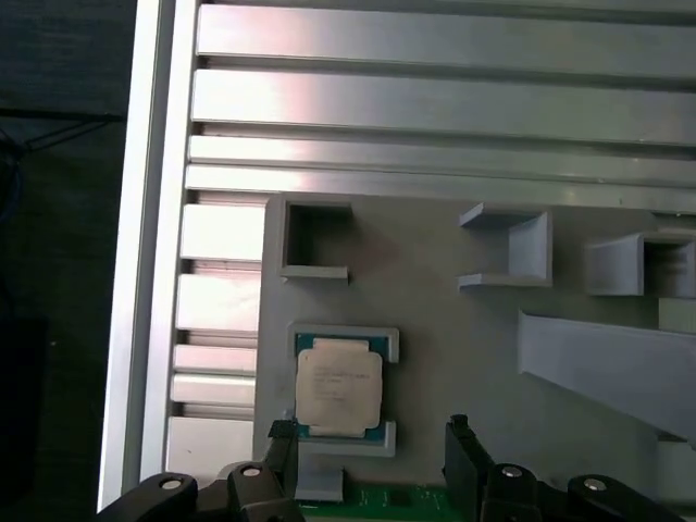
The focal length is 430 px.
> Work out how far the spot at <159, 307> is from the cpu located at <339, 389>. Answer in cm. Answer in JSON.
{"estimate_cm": 11.2}
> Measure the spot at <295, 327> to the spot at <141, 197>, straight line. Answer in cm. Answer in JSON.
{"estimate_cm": 11.7}
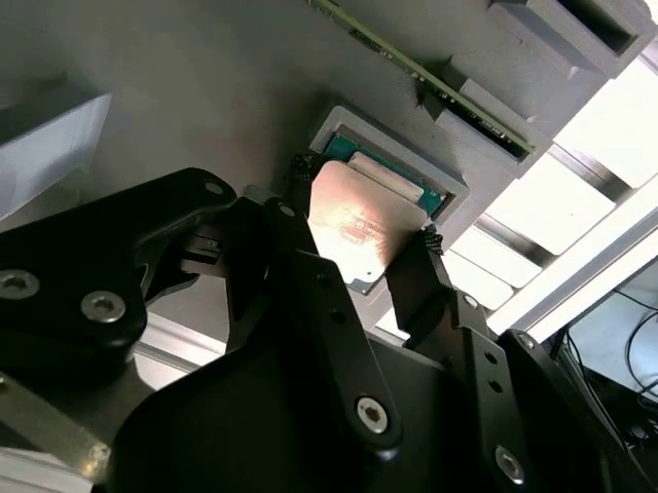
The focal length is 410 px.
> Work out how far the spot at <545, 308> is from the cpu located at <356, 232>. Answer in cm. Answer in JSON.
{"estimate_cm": 11.8}
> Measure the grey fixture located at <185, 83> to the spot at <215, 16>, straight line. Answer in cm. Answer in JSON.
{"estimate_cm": 2.4}
